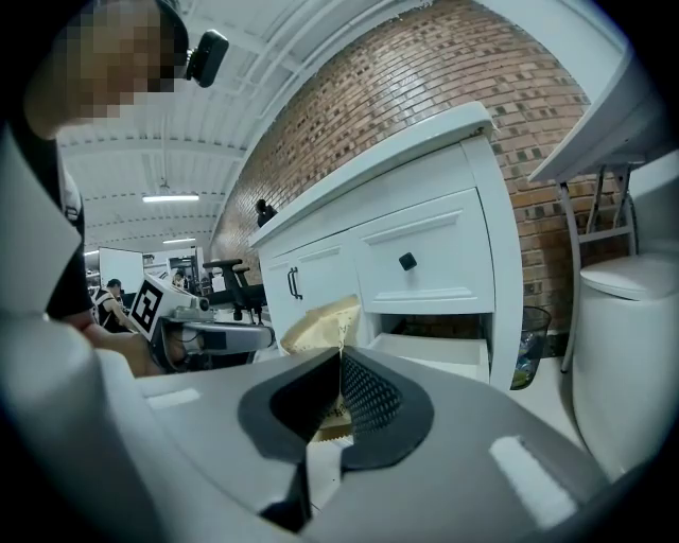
Where along the depth axis is the spot at 240,157, counting from the camera? Round it. -> 210 cm
Where along the depth axis is the spot at 425,251, counting from the camera? Round it. -> 28 cm
Where along the depth axis is the spot at 294,206, counting from the camera? Round it. -> 48 cm
Where along the depth axis is the spot at 276,228, counting from the camera? Round it. -> 59 cm
Where along the depth axis is the spot at 375,263, counting from the camera? Round it. -> 36 cm
Where along the depth axis is the spot at 469,263, counting from the camera? Round it. -> 23 cm
At what distance from the camera does the spot at 238,137 appear? Round it. -> 183 cm
If I drew a straight line from the spot at 294,206 to the spot at 240,157, how long would it be? Round it. -> 280 cm
